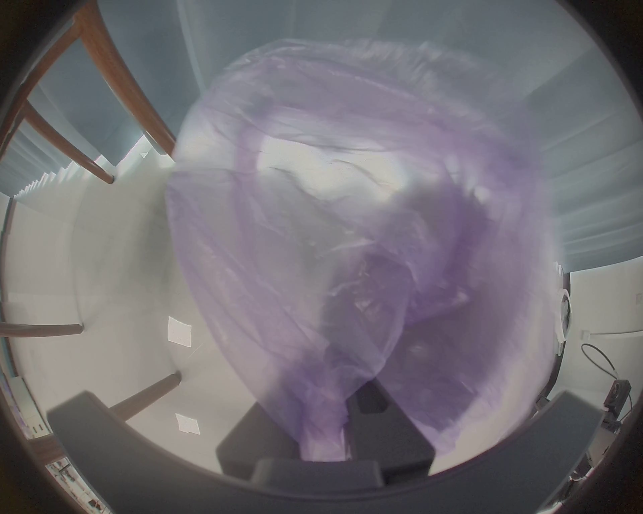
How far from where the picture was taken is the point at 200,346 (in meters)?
0.274

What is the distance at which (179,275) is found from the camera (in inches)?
11.38

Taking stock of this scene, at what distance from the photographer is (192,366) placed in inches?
10.33

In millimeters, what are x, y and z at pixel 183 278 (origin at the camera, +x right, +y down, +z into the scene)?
(-275, 43, 290)

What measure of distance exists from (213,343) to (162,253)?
214 mm

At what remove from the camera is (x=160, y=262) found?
0.931ft

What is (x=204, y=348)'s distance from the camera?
276mm

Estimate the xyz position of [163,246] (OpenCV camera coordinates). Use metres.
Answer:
(-0.331, -0.024, 0.289)

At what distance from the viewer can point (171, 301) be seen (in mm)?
278

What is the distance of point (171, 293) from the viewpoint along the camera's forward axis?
0.280 metres

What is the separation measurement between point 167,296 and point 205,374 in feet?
0.577

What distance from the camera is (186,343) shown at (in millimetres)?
269

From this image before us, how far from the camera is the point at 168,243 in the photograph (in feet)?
0.959

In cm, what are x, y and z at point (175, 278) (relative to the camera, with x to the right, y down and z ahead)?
(-29.3, 4.4, 28.6)
